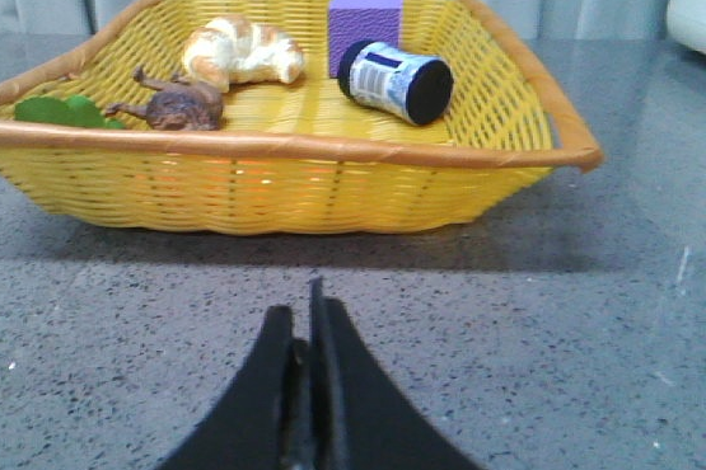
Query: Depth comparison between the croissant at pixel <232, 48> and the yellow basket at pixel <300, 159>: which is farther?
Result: My answer is the croissant.
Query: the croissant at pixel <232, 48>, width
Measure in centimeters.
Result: Around 5.5 cm across.
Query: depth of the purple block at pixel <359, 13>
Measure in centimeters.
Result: About 50.8 cm.
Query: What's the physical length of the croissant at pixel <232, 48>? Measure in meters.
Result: It's about 0.095 m long.
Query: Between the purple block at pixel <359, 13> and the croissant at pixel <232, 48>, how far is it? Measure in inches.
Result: Around 4.2 in, point to point.
